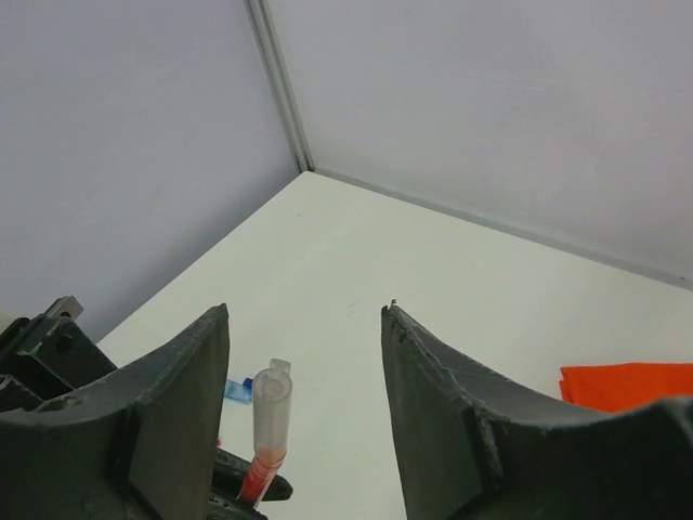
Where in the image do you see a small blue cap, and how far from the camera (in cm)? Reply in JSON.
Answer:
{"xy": [238, 391], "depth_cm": 62.7}

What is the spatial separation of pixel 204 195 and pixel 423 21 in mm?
483

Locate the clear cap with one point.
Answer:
(272, 403)

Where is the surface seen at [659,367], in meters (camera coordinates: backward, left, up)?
(-0.531, -0.338, -0.117)

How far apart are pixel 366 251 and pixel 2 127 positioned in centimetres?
55.4

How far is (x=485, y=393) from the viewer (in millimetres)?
81

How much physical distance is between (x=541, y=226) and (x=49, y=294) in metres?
0.782

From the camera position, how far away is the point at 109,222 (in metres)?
0.745

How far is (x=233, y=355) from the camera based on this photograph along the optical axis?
26.86 inches

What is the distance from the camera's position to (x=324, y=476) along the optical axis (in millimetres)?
533

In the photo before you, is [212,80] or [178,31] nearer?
[178,31]

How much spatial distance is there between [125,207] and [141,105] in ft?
0.551

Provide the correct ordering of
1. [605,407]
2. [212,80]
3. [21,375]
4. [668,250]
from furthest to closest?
[212,80] → [668,250] → [605,407] → [21,375]

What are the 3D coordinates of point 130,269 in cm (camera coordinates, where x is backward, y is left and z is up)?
(-80.2, 38.4, -1.6)

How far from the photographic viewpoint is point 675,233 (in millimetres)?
622

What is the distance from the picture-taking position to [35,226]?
657mm

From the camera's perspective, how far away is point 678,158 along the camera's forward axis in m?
0.562

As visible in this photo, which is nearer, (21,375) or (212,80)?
(21,375)

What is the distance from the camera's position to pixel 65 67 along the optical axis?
24.29 inches
